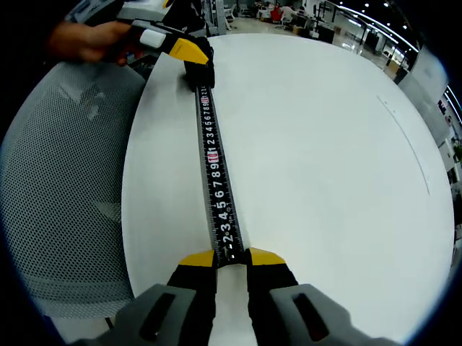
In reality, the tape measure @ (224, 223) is 2.3 centimeters wide.
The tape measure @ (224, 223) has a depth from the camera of 12.1 centimeters.
